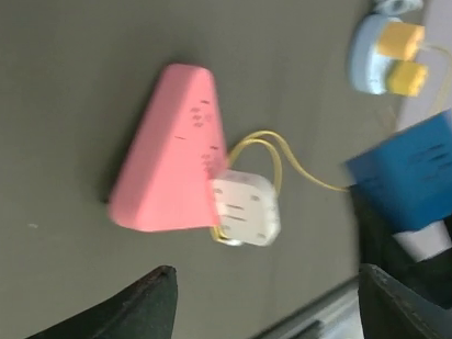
Explaining to a person looking back at the camera: is the pink triangular socket strip on their left or right relative to the blue cube socket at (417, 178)? right
If the image were rotated by two quarter turns, would the blue cube socket sit on the left or right? left
